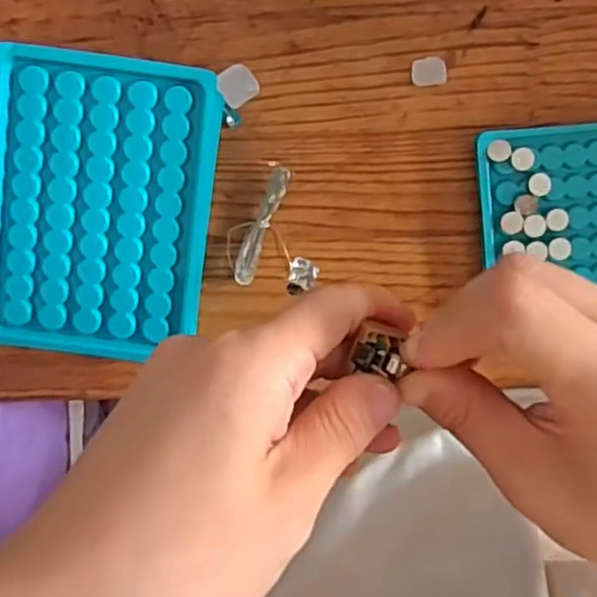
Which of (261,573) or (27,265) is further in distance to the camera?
(27,265)

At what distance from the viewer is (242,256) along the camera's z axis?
1.192 ft

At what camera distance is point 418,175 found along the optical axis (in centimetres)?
35.7

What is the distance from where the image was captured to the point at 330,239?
14.51 inches

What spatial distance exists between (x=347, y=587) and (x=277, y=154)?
0.665 feet

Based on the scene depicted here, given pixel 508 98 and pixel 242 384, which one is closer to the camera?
pixel 242 384

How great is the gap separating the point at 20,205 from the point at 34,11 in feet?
0.350

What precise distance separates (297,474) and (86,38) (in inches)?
10.41

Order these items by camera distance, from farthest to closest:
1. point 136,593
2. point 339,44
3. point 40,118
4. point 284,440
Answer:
point 339,44 > point 40,118 > point 284,440 > point 136,593

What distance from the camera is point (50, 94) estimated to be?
1.014ft

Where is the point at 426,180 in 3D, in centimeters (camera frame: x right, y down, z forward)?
(6.6, -6.1, 35.8)

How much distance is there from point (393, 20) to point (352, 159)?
72 mm

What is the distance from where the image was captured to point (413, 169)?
1.172ft

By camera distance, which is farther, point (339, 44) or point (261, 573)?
point (339, 44)

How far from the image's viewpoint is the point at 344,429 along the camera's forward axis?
0.199m

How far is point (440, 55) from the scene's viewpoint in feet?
1.119

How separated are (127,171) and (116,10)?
0.312ft

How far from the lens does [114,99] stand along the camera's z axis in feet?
1.013

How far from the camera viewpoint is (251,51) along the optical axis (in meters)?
0.348

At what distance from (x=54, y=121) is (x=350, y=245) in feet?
0.502

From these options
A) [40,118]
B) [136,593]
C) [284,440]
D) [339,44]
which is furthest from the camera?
[339,44]

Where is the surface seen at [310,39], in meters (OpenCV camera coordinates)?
(0.006, -0.130, 0.345)

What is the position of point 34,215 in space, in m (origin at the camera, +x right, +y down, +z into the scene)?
(-0.116, -0.038, 0.322)
